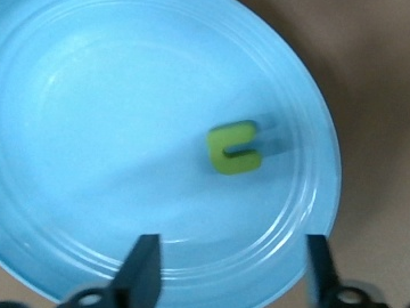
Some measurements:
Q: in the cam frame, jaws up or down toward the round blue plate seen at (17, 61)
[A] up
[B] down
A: A
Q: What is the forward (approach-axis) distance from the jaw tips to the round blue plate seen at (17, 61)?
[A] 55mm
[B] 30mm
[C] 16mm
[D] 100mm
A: A
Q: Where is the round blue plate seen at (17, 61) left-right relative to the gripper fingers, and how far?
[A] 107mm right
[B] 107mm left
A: B
